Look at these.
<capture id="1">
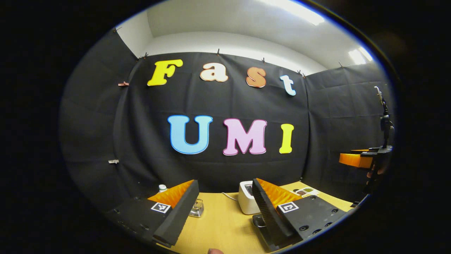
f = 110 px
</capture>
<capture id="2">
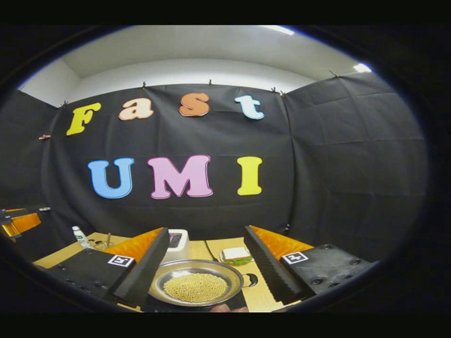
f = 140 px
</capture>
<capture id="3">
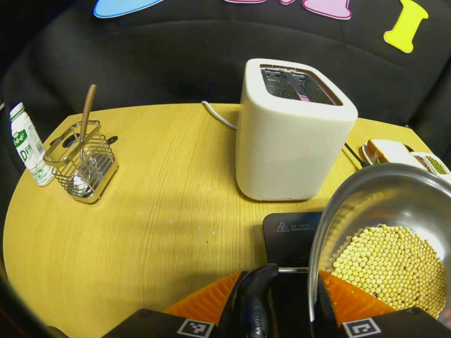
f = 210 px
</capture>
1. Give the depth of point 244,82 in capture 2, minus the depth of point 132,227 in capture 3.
570 mm
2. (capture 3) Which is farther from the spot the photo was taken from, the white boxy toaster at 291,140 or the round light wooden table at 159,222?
the round light wooden table
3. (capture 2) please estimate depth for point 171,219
roughly 699 mm
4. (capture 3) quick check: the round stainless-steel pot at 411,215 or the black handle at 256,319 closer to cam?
the black handle
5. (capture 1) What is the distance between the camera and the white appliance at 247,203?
roughly 442 mm
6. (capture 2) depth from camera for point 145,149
roughly 678 mm
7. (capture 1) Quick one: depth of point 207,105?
roughly 845 mm
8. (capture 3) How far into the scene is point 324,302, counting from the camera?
roughly 73 mm
